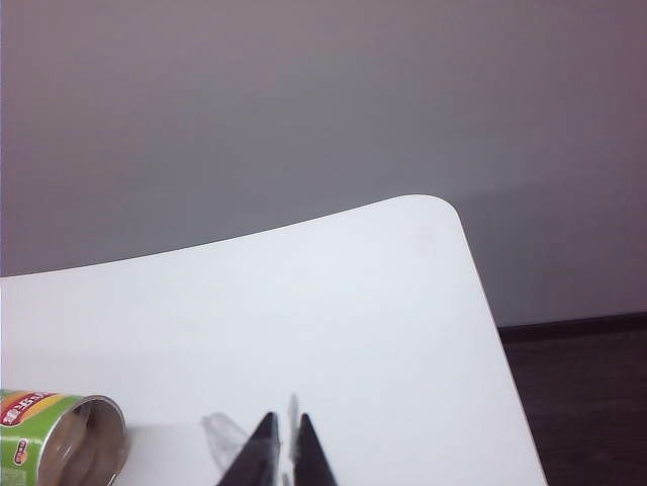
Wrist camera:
The distance from the surface at (338, 419) to the table seen at (354, 305) is 4.0in.
Looking through the camera, the table seen at (354, 305) is about 15.1in away.
Checking the surface at (338, 419) against the surface at (624, 337), the farther from the camera turns out to be the surface at (624, 337).
Measured from the camera, the surface at (265, 381) is 13.6in away.
The surface at (91, 260) appears at a camera distance of 39.2in.
